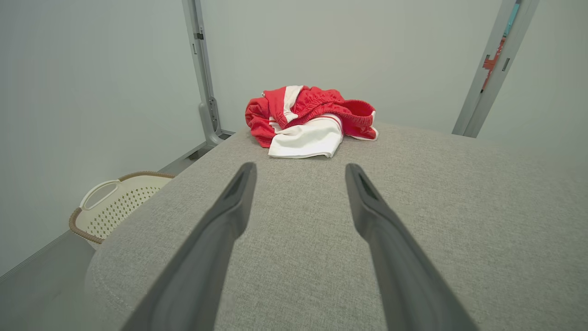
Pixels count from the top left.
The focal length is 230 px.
(1) Camera-to-point x=247, y=171 range (cm)?
Solution: 9.7 centimeters
(2) What is the depth value of point x=98, y=92 (cm)?
Solution: 56.1 centimeters
(3) I need to know: is point x=165, y=148 over 48 centimeters from the camera?
Solution: yes
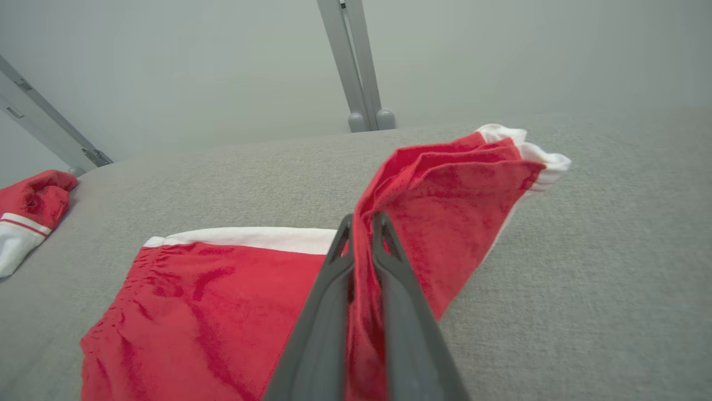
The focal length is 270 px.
(4) Camera-to-point x=205, y=52 range (cm)?
Solution: 59.5 centimeters
(5) What is the depth value of point x=244, y=108 (cm)?
Solution: 68.6 centimeters
(6) I need to know: is point x=477, y=39 over 80 centimeters from the camera?
Solution: no
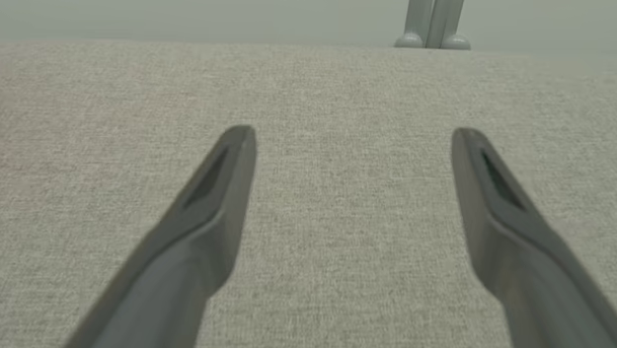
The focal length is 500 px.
(7) Camera-to-point x=403, y=230 range (cm)?
Solution: 21.8 centimeters
(8) What is the depth value of point x=541, y=159 (cm)?
Solution: 25.7 centimeters
(9) I need to know: is point x=40, y=11 over 30 centimeters from the camera?
Solution: yes
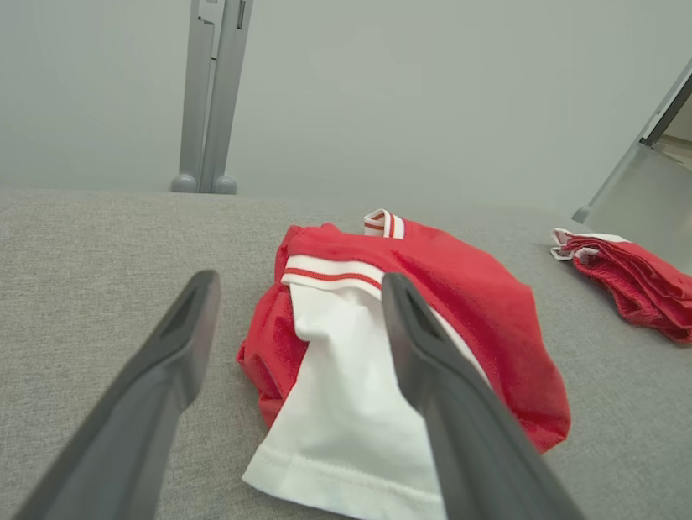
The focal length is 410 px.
(10) Camera-to-point x=235, y=97 range (cm)?
Solution: 60.0 centimeters
(11) What is the depth value of point x=91, y=441 (cm)?
Solution: 5.6 centimeters
(12) I need to know: is point x=53, y=28 over 30 centimeters from the camera?
Solution: yes
